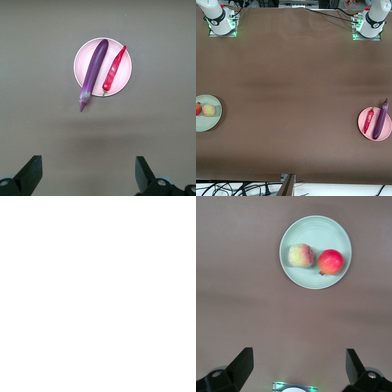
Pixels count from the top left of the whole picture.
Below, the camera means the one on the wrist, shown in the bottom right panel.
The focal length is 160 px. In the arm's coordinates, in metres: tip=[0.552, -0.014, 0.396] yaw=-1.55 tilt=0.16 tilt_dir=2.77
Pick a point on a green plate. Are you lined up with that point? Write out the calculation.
Green plate: pixel (316, 230)
Where the gripper would land: (314, 281)
Gap right in the image: about 0.008 m
Gap up in the image: about 0.164 m
Image right, in the arm's axes = (cos(yaw), sin(yaw)) = (cos(-1.55), sin(-1.55)) = (0.021, -1.000)
Image up, in the arm's axes = (-sin(yaw), cos(yaw)) = (1.000, 0.021)
Move = gap right * image right + gap up * image up = 0.008 * (0.021, -1.000) + 0.164 * (1.000, 0.021) = (0.164, -0.005) m
Goal = tip + move = (0.552, -0.014) + (0.164, -0.005) = (0.716, -0.019) m
Length of the move = sqrt(0.164^2 + (-0.005)^2) = 0.164 m
Lined up (within 0.02 m)? 0.164 >= 0.02, so no
